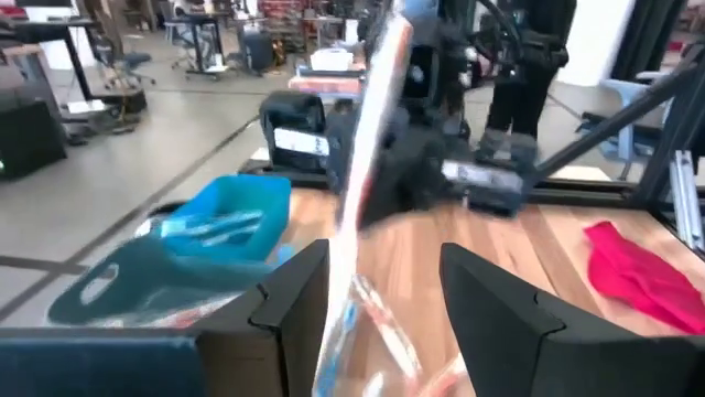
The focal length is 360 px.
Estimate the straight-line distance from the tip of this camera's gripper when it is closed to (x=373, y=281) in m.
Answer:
0.361

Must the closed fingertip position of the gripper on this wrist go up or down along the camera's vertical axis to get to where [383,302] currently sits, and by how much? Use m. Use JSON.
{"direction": "down", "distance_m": 0.103}

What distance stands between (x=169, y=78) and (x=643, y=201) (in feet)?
19.193

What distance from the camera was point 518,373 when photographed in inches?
2.60

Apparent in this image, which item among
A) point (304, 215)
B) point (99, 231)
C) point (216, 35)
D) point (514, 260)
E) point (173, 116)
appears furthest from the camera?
point (216, 35)

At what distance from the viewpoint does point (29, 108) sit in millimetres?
2690

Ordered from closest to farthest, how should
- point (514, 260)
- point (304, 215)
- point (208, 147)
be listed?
point (514, 260) → point (304, 215) → point (208, 147)

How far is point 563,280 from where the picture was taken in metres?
0.459

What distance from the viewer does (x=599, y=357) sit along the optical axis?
47 mm

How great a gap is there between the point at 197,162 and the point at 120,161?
0.644 metres

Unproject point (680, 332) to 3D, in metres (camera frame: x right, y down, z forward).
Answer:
(0.354, 0.142, 0.384)

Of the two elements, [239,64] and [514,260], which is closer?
[514,260]

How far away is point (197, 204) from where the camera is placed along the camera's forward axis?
20.11 inches

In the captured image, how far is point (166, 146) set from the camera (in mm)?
3217

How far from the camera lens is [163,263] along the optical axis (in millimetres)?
421

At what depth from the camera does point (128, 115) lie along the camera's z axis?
12.663 feet

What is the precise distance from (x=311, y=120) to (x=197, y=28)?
577.1cm

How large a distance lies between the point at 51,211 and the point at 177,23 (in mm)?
3826

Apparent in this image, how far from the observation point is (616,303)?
42.4cm

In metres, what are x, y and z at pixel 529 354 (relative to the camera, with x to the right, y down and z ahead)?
(0.031, 0.027, 0.062)

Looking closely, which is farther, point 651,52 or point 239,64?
point 239,64

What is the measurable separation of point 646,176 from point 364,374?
0.577 metres

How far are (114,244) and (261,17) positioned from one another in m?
4.275

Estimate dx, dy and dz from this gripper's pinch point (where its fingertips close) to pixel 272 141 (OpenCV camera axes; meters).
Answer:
(-0.073, -0.064, 0.162)

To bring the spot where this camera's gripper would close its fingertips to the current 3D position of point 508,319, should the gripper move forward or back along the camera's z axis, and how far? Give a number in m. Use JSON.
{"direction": "back", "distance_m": 0.041}

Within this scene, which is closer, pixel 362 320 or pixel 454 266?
pixel 454 266

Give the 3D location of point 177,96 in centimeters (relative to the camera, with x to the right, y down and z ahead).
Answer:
(-237.3, -140.7, 475.9)
